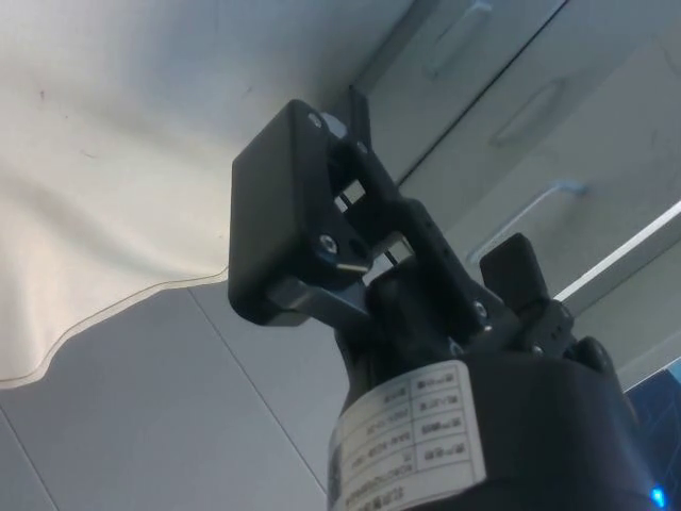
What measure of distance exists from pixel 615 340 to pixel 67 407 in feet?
3.335

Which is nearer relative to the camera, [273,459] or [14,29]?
[14,29]

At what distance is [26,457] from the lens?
1.158m

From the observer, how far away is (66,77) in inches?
14.60

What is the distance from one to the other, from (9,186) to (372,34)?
0.995 feet

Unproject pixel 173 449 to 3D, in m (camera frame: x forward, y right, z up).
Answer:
(1.204, -0.314, -0.337)

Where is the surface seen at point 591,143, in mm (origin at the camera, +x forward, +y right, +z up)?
(331, 126, 63)

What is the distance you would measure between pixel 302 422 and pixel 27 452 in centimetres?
49.5

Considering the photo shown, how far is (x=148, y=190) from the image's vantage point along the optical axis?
1.708 ft

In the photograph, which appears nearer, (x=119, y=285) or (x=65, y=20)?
(x=65, y=20)

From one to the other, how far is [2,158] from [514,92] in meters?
0.362

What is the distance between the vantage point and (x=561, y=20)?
476 mm

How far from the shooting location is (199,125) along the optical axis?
491 millimetres

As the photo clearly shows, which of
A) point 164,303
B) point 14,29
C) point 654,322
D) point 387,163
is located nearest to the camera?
point 14,29

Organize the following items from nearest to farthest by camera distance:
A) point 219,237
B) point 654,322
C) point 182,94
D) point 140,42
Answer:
point 140,42, point 182,94, point 654,322, point 219,237

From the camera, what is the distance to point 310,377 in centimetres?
130.1

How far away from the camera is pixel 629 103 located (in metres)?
0.319

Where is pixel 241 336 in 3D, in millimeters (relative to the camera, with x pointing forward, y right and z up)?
(1309, -208, -141)

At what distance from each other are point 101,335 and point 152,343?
97 millimetres

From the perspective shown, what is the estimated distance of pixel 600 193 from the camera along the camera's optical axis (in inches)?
12.85

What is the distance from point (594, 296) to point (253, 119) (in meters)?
0.317

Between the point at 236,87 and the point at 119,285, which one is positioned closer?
the point at 236,87

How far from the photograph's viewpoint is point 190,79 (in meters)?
0.442
